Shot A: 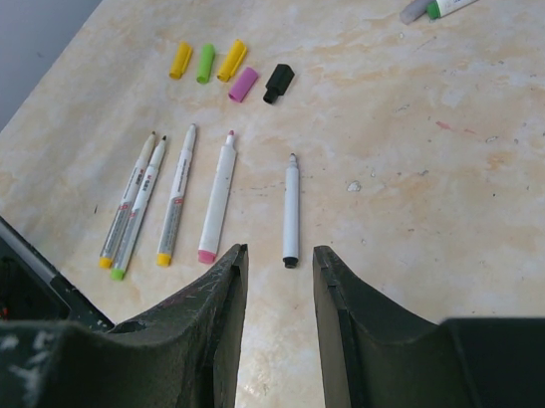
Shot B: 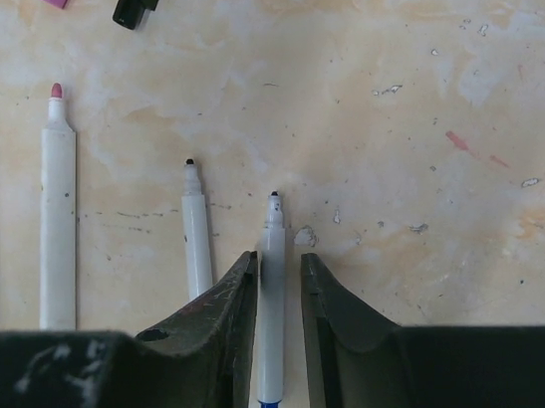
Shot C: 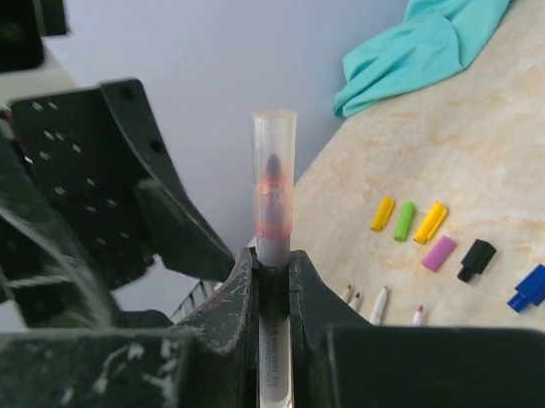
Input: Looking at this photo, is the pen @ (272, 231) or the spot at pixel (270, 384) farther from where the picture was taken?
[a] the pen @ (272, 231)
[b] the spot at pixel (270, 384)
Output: b
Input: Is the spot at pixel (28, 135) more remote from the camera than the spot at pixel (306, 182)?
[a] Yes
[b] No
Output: b
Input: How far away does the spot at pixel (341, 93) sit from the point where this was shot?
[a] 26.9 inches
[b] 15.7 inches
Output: a
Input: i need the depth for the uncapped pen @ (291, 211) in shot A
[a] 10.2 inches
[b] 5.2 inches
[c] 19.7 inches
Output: a
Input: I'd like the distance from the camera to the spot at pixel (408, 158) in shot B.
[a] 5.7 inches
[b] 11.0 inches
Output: a
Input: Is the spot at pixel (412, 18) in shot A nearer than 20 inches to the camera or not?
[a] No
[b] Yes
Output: b
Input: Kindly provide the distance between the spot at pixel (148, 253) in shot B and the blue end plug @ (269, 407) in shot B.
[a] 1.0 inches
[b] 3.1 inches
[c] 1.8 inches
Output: b
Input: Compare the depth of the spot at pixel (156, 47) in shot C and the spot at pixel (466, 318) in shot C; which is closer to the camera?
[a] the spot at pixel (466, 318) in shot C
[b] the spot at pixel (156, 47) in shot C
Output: a
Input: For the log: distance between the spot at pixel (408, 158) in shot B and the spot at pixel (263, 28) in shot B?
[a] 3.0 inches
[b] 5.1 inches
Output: a
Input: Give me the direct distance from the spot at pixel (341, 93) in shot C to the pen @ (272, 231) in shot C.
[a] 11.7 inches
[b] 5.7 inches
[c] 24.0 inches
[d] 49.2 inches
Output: c
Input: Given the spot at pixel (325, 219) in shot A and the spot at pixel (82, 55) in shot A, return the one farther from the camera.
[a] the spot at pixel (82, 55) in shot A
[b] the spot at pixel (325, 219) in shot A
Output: a
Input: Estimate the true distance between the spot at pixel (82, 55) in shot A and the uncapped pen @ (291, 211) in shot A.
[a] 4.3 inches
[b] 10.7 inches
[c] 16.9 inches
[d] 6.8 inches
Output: c
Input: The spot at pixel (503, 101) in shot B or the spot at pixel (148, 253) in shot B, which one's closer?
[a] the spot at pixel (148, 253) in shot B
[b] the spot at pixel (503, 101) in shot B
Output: b
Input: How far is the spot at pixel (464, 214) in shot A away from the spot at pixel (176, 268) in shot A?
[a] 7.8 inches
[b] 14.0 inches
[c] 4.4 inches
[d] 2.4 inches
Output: a
